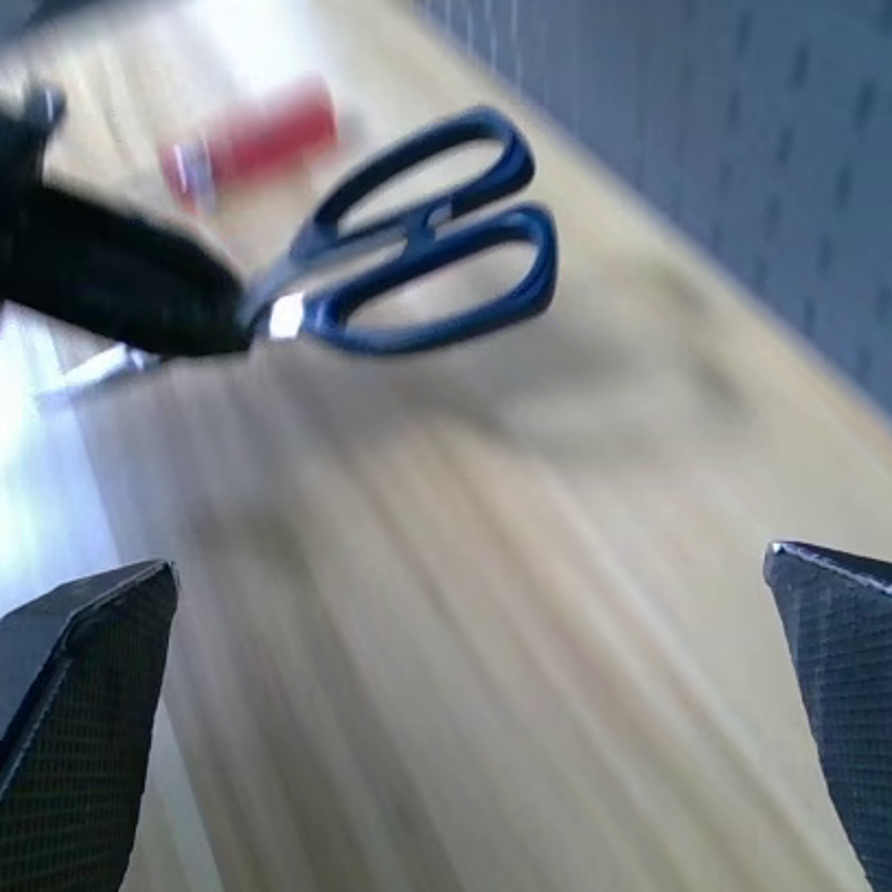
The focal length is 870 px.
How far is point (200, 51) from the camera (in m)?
0.49
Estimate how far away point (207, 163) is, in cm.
41.6
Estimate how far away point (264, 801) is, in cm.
23.1
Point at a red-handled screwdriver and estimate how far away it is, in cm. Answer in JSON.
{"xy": [253, 132], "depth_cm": 42.0}
